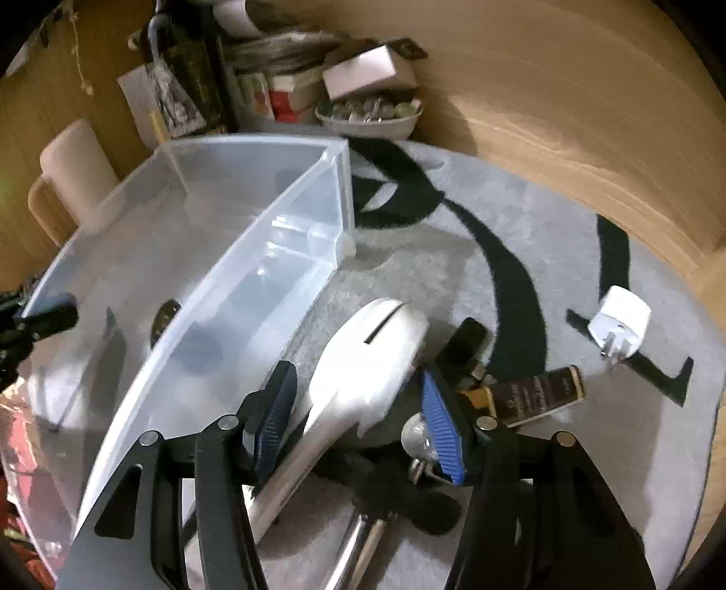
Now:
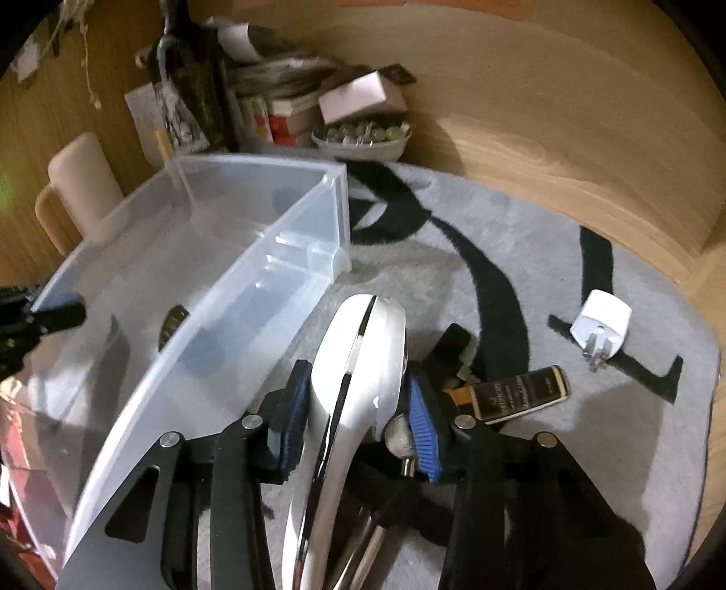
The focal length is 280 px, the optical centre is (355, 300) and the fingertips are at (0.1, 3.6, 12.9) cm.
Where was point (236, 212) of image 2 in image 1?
[233, 195]
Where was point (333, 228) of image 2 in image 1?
[335, 209]
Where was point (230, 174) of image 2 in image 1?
[225, 155]
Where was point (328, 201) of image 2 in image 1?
[329, 180]
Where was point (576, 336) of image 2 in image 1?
[594, 334]
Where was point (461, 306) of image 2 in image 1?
[477, 298]
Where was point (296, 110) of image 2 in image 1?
[299, 86]
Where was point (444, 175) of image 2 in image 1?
[457, 155]
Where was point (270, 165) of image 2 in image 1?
[269, 144]
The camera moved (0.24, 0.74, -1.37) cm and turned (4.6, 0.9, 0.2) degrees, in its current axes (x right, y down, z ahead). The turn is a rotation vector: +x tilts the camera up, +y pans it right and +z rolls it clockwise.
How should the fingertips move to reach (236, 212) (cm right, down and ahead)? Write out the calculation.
In image 1: (233, 195)
Lens distortion: too large to triangulate
Depth ≈ 20.7 cm
Right of the camera ≈ -9.8 cm
Down from the camera ≈ -7.3 cm
From the fingertips = (right, down, depth) - fingertips = (-9.8, -7.3, 20.7) - (0.1, 3.6, 12.9) = (-9.9, -10.9, 7.8) cm
Between the fingers? no
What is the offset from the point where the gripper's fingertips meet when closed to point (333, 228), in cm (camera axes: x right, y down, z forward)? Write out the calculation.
In image 1: (335, 209)
Lens distortion: small
Corrected for the turn = (335, 209) rotated by (-4.6, -0.9, -0.2) degrees = (331, 233)
Parallax in y = 233 - 228 = 5 px, too small to triangulate
Depth ≈ 15.7 cm
Right of the camera ≈ -1.3 cm
Down from the camera ≈ -4.2 cm
From the fingertips = (right, down, depth) - fingertips = (-1.3, -4.2, 15.7) - (0.1, 3.6, 12.9) = (-1.4, -7.8, 2.8) cm
Between the fingers? no
